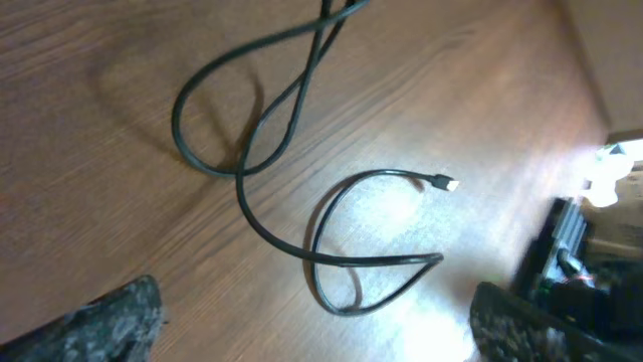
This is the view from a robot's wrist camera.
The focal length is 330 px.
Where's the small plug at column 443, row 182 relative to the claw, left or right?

Right.

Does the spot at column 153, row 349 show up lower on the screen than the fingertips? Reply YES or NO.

YES.

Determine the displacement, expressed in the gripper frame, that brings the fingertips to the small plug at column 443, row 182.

Right 0.136 m / down 0.090 m / forward 0.258 m.

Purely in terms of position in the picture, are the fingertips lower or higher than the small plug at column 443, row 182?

Lower.

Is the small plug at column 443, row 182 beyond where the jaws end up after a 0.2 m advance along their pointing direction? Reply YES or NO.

YES.

